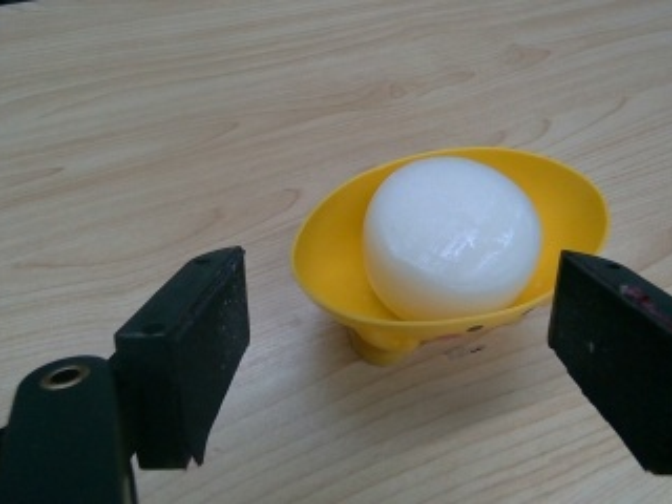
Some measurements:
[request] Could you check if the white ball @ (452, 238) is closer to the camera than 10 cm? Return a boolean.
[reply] False
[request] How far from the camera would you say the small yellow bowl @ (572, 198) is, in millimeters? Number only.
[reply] 187
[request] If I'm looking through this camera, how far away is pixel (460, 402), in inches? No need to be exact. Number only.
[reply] 7
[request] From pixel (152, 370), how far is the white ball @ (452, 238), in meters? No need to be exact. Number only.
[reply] 0.11
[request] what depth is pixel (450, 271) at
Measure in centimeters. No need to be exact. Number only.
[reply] 15
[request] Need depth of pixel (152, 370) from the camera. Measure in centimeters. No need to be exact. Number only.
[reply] 7
